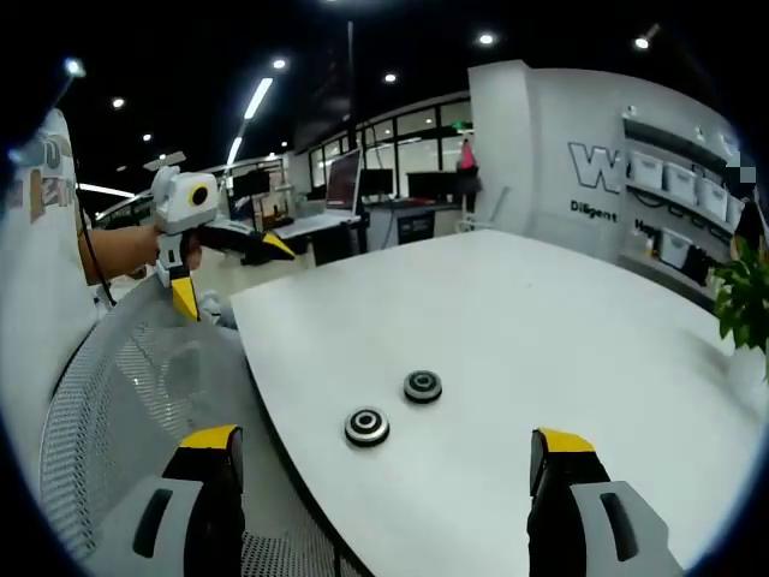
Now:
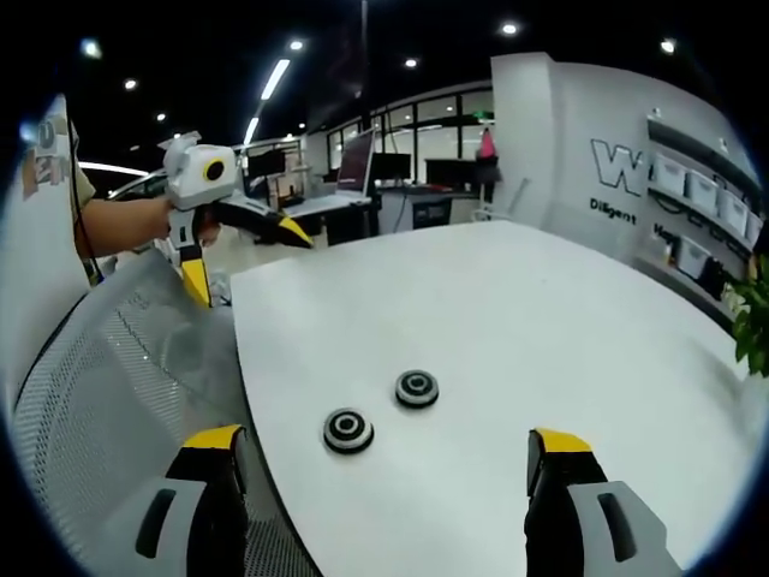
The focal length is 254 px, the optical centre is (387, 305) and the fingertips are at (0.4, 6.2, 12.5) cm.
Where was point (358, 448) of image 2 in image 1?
[376, 442]
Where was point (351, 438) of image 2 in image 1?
[370, 432]
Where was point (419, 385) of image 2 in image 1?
[425, 382]
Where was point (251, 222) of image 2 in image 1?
[235, 242]
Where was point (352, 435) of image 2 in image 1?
[371, 430]
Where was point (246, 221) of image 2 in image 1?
[230, 241]
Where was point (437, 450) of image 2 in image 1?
[447, 439]
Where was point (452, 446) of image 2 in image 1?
[460, 435]
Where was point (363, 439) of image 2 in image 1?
[380, 433]
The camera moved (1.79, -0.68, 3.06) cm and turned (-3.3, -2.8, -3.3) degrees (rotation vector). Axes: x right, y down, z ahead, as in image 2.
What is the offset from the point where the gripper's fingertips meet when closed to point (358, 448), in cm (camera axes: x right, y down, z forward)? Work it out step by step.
Match in image 1: (376, 442)
Lens distortion: too large to triangulate
Depth by eye ≈ 18.8 cm
Right of the camera ≈ -2.4 cm
Down from the camera ≈ 12.1 cm
From the fingertips = (right, down, depth) − fingertips = (-2.4, 12.1, 18.8) − (0.4, 6.2, 12.5) = (-2.8, 5.9, 6.3) cm
Between the fingers? no
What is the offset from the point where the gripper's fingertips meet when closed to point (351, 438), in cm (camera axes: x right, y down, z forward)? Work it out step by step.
Match in image 1: (370, 432)
Lens distortion: small
Without the rotation = (370, 432) rotated by (3.3, 2.8, 3.3) degrees = (376, 413)
Disparity in x = 376 − 351 = 25 px
Pixels from centre = 376 − 387 = -11 px
Depth = (focal length × move right − pixels from centre × move ahead) / disparity = (254 × 1.79 − (-11) × 3.06) / 25 = (454.66 − (-33.66)) / 25 = 488.32 / 25 = 19.5 cm
Right of the camera ≈ -3.1 cm
Down from the camera ≈ 11.3 cm
From the fingertips = (right, down, depth) − fingertips = (-3.1, 11.3, 19.5) − (0.4, 6.2, 12.5) = (-3.5, 5.1, 7.0) cm
Between the fingers? no
